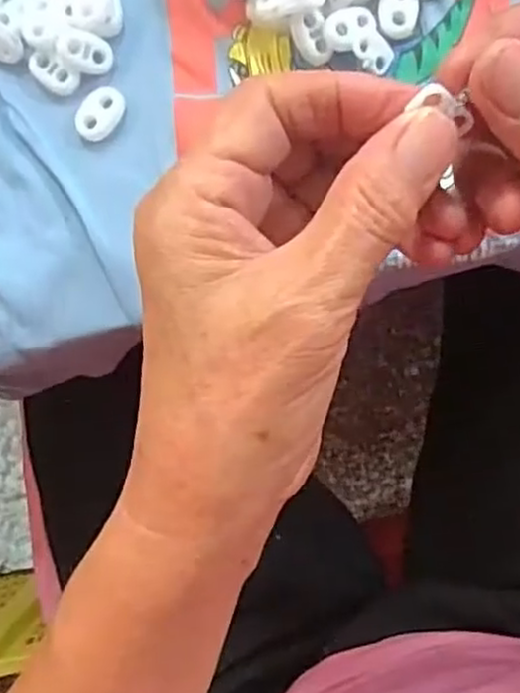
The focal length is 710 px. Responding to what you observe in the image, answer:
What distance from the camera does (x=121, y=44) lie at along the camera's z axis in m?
0.285

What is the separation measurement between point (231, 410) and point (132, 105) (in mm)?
165

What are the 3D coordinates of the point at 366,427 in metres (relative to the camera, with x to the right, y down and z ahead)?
(0.121, 0.091, 0.807)

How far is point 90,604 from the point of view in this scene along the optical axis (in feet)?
0.668

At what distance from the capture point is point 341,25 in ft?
0.883

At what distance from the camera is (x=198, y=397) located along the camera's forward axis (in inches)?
7.00

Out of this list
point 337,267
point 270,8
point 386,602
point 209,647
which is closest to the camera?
point 337,267

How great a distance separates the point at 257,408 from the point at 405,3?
0.619ft

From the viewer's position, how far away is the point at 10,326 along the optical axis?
0.941 feet

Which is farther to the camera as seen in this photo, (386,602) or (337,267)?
(386,602)

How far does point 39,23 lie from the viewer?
27.9cm

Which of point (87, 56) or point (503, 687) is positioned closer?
point (87, 56)

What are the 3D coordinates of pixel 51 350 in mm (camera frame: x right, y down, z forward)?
(-85, 2, 289)

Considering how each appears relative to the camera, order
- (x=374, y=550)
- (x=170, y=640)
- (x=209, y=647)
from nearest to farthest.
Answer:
(x=170, y=640) < (x=209, y=647) < (x=374, y=550)

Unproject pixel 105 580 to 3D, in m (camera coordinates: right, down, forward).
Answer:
(-0.043, 0.064, 0.200)

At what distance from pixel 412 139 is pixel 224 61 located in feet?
0.436

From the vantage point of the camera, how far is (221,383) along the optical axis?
0.176 meters

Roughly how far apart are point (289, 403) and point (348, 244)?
0.137ft

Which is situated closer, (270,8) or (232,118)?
(232,118)

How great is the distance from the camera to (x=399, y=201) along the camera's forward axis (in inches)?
6.93

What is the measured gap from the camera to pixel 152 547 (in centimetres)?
19.0

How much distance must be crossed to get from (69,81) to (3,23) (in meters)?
0.035

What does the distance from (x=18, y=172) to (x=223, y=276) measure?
15.1cm
